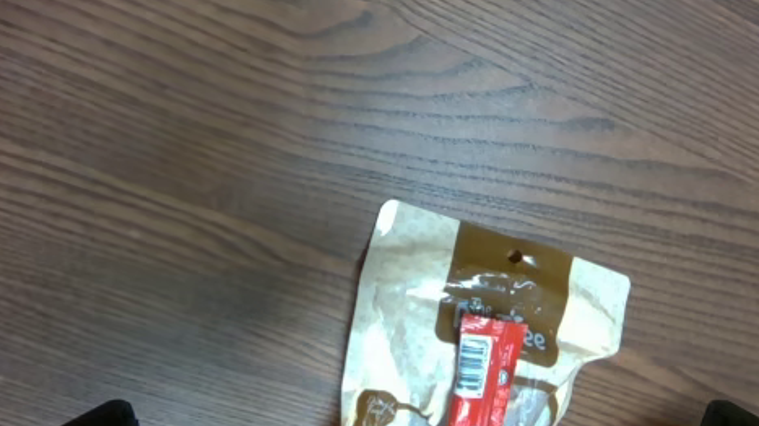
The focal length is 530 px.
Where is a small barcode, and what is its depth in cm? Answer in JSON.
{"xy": [473, 358], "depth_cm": 26.4}
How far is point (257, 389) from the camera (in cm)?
28.7
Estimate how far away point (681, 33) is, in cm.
29.2
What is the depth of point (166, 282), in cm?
27.0
